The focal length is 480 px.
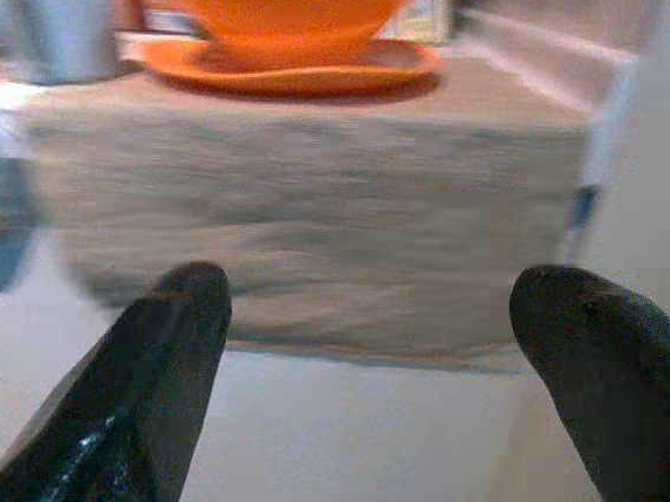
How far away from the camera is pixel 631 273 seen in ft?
0.94

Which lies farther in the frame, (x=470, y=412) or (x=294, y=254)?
(x=470, y=412)

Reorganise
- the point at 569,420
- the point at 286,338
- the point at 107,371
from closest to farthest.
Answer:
the point at 107,371
the point at 569,420
the point at 286,338

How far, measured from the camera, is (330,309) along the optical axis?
33.2 cm

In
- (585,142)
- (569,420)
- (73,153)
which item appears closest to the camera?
(569,420)

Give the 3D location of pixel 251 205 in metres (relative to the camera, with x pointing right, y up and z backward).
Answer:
(-0.052, 0.029, -0.294)

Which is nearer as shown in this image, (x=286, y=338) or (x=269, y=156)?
(x=269, y=156)

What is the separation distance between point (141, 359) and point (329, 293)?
26.2cm

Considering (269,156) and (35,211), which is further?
(35,211)

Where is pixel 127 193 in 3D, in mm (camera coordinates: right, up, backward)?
(-132, 36, -299)

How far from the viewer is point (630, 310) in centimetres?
7.1

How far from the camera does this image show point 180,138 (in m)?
0.28

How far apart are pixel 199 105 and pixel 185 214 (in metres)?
0.07

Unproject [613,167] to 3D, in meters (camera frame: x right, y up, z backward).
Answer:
(0.153, 0.046, -0.257)

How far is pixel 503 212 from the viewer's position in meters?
0.28

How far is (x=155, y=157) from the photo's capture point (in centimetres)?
28.8

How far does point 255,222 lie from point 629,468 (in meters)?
0.26

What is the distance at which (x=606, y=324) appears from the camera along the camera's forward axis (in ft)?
0.23

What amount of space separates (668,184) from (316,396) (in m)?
0.29

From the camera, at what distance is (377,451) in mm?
420

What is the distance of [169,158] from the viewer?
11.30 inches

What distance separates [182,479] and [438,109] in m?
0.25
